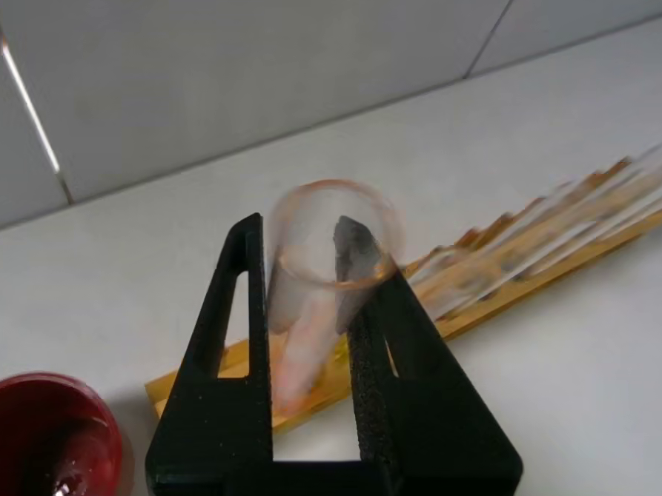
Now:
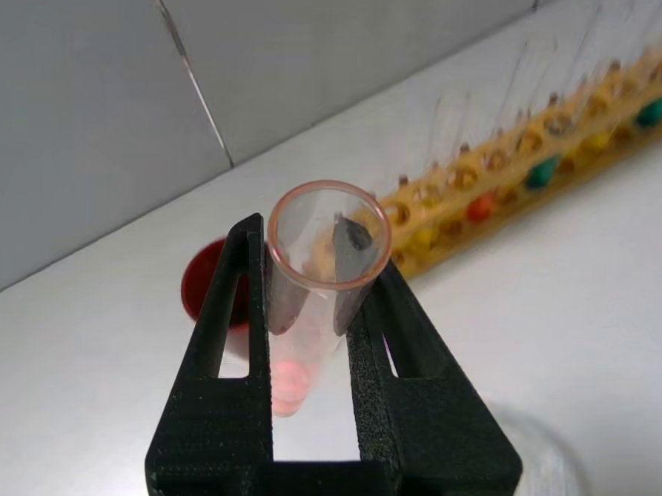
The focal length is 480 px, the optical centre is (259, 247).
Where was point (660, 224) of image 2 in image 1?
[574, 376]
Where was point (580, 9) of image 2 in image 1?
[508, 91]
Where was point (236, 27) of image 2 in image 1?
[99, 13]
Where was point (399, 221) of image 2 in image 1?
hidden
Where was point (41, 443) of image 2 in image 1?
out of view
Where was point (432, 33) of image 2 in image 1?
[360, 81]
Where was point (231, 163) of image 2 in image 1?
[69, 199]
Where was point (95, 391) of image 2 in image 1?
out of view
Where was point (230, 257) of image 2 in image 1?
on the gripper
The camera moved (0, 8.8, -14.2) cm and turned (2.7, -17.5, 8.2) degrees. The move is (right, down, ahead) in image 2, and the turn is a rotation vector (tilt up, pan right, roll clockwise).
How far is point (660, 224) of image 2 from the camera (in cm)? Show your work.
In image 1: (574, 376)
Lens distortion: small
Without the rotation = (574, 376) rotated by (-2.7, 17.5, -8.2) degrees = (880, 373)
Shift in x = 880 - 660 = 220 px
Pixels from centre = 880 - 259 = 621 px
Depth = (focal length · move right - pixels from centre · move ahead) / shift = (480 · 0 - 621 · (-14.2)) / 220 = (0 - (-8818.2)) / 220 = 8818.2 / 220 = 40.1 cm
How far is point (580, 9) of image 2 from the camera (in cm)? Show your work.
In image 1: (508, 91)
Lens distortion: small
Without the rotation = (508, 91) rotated by (-2.7, 17.5, -8.2) degrees = (697, 29)
Shift in x = 697 - 580 = 117 px
Pixels from centre = 697 - 259 = 438 px
Depth = (focal length · move right - pixels from centre · move ahead) / shift = (480 · 0 - 438 · (-14.2)) / 117 = (0 - (-6219.6)) / 117 = 6219.6 / 117 = 53.2 cm
